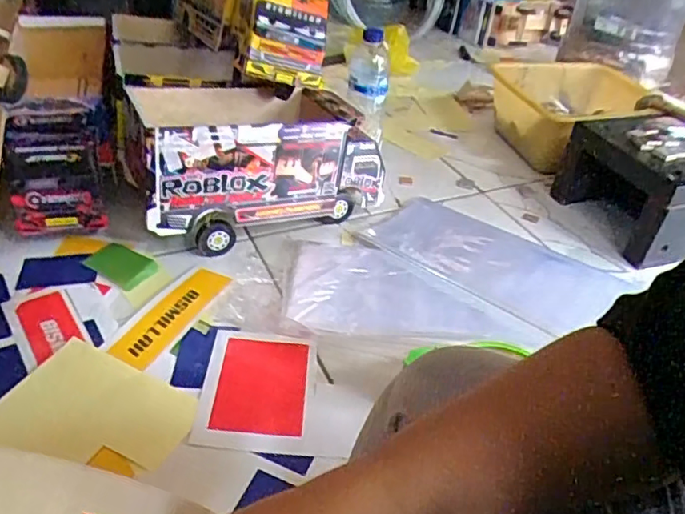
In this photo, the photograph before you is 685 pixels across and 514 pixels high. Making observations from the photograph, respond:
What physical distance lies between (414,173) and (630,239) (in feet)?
1.128

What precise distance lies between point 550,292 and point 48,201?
2.097ft

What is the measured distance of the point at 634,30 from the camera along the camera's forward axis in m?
1.286

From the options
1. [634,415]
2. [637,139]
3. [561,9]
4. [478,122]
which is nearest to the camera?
[634,415]

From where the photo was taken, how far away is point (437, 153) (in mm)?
1027

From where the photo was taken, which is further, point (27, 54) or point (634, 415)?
point (27, 54)

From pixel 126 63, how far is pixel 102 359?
20.09 inches

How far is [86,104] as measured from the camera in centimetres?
68.7

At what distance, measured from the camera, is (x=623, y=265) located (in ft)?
2.608

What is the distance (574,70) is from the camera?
3.981 feet

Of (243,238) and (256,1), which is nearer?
(256,1)

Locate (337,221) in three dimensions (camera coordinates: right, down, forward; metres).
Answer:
(-0.008, -0.052, 0.824)

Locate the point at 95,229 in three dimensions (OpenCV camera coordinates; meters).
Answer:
(-0.310, -0.035, 0.712)

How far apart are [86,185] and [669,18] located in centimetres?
128.1

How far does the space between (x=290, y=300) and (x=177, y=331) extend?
0.133 metres

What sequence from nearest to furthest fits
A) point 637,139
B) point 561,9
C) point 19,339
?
point 19,339
point 637,139
point 561,9

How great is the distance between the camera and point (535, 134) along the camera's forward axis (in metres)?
0.996

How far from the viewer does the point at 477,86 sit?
1347mm

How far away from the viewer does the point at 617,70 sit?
4.250ft

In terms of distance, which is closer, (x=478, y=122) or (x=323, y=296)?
(x=323, y=296)

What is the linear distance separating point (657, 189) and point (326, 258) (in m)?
0.455

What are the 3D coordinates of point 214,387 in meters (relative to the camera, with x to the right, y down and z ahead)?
(-0.138, 0.141, 0.612)

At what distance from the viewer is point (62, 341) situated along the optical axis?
0.604 metres
